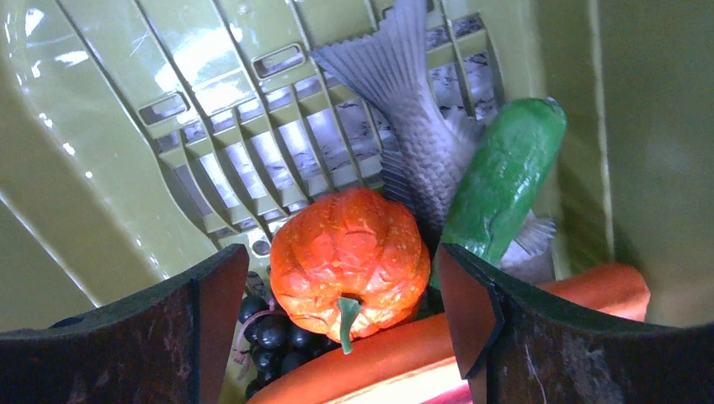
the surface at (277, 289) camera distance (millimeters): 171
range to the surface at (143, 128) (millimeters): 185
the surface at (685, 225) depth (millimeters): 125
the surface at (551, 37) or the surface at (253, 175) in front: surface at (551, 37)
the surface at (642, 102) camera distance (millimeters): 124
